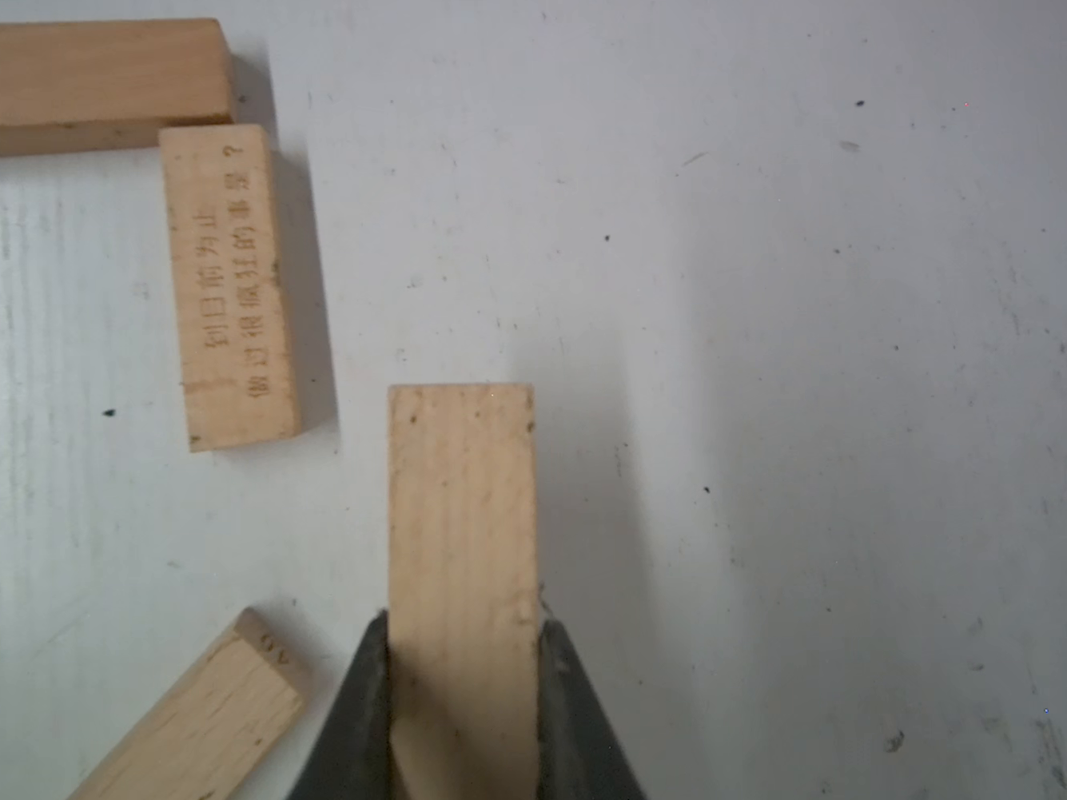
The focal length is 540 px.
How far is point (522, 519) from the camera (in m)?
0.091
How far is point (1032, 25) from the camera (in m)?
0.221
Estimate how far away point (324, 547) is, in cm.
14.3
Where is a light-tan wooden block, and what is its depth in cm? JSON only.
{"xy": [458, 437], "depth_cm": 9.2}
